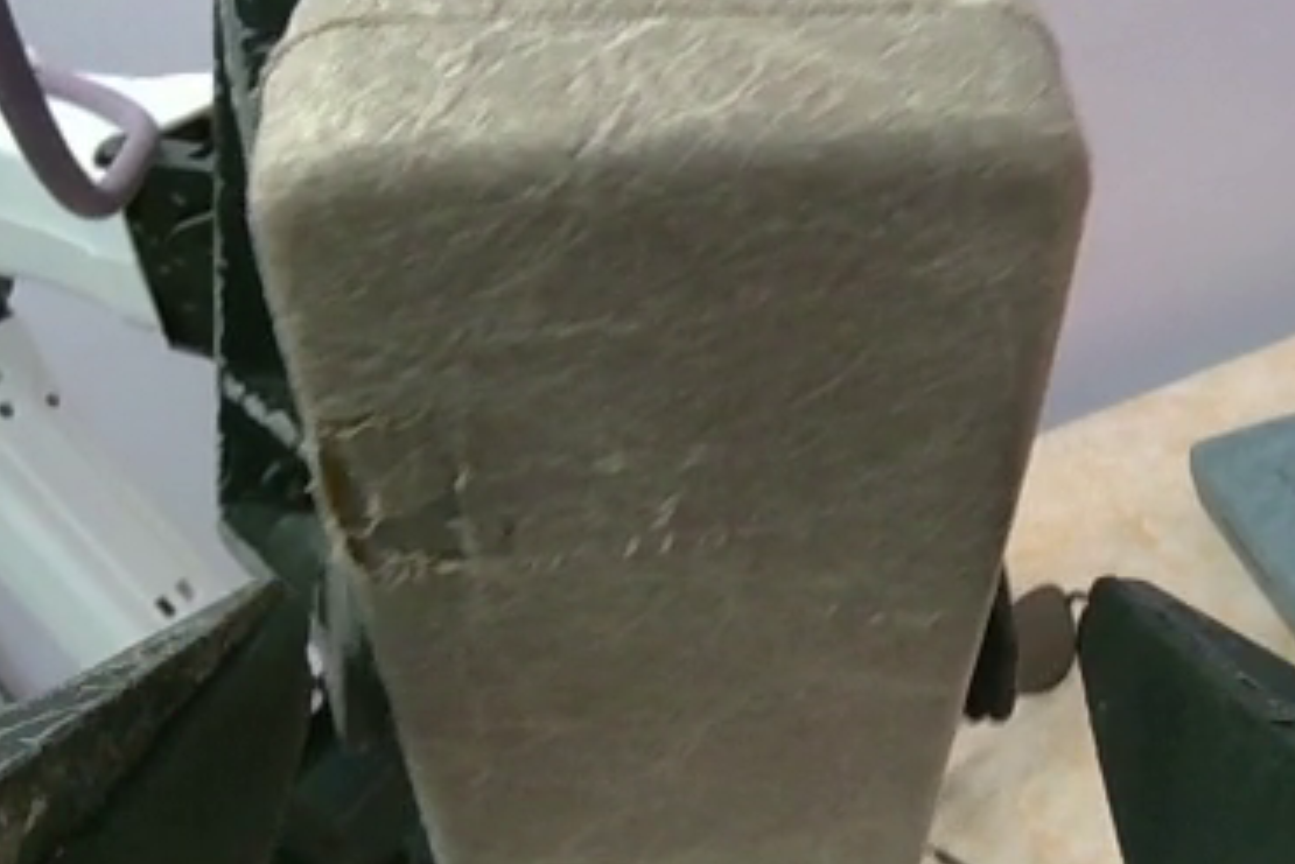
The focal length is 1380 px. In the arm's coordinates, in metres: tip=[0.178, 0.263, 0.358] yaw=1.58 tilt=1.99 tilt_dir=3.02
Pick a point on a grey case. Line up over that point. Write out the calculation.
Grey case: at (673, 236)
Going straight down, the gripper lands at: (729, 684)
Offset right in the picture ≈ 0.012 m (measured in the arm's xy plane; from this camera angle, the point appears left of the landing spot)
Offset up in the picture ≈ -0.025 m (measured in the arm's xy plane; from this camera angle, the point appears above the landing spot)
Picture right, in the arm's axes = (cos(yaw), sin(yaw)) = (cos(1.58), sin(1.58)) = (-0.009, 1.000)
Picture up, in the arm's axes = (-sin(yaw), cos(yaw)) = (-1.000, -0.009)
Move = offset right · picture right + offset up · picture up = 0.012 · (-0.009, 1.000) + (-0.025) · (-1.000, -0.009) = (0.025, 0.012) m
Goal = tip + move = (0.178, 0.263) + (0.025, 0.012) = (0.203, 0.275) m
Length of the move = √(0.025² + 0.012²) = 0.028 m
Already lined up (within 0.02 m)? 0.028 ≥ 0.02, so no
